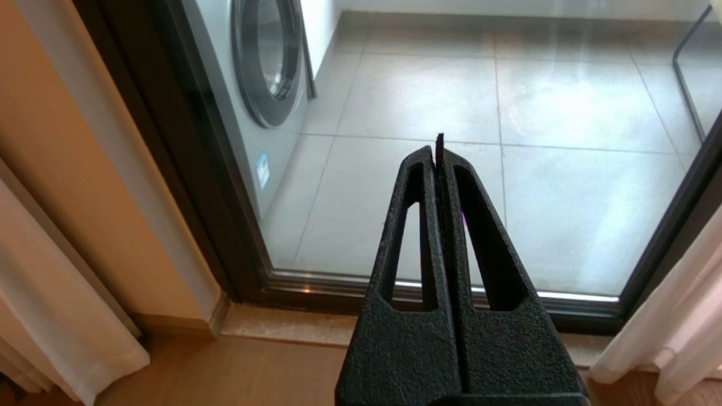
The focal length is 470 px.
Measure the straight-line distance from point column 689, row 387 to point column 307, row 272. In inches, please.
34.8 in
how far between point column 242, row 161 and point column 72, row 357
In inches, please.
22.3 in
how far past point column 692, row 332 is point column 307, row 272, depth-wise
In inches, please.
13.4 in
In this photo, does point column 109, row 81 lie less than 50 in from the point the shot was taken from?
yep
